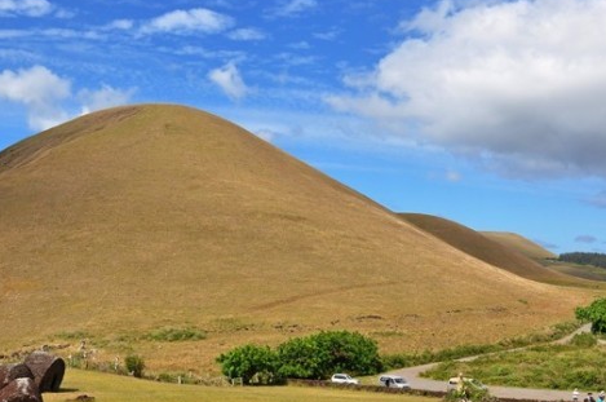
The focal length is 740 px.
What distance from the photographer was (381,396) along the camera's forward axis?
4847cm

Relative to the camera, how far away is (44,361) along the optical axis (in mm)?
41205

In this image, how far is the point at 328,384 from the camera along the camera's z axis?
55090 millimetres

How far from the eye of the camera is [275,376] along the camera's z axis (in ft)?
188

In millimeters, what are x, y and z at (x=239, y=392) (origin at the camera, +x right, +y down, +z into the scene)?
(-4054, 12292, 46803)

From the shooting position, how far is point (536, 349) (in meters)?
75.2

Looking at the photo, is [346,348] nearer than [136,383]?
No

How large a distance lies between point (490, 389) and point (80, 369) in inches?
1231

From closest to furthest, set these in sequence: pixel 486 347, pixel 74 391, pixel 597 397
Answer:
pixel 74 391 < pixel 597 397 < pixel 486 347

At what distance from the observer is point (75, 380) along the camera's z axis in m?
46.8

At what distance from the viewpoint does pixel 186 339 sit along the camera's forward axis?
75.6 metres

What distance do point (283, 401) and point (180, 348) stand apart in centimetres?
3221

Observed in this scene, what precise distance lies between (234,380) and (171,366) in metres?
9.94

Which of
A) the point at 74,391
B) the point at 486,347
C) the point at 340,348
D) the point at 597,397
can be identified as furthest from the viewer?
the point at 486,347

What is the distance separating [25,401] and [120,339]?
139 ft

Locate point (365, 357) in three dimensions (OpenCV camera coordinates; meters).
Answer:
(5.34, 13.63, 64.37)

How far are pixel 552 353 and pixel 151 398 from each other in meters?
46.5

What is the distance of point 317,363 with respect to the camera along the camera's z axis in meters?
60.1

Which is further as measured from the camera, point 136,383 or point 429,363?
point 429,363

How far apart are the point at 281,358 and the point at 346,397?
12988 mm

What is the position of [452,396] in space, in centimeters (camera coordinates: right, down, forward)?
(895, 1175, 4477)

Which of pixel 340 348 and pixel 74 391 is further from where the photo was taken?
pixel 340 348

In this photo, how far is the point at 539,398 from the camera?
2071 inches
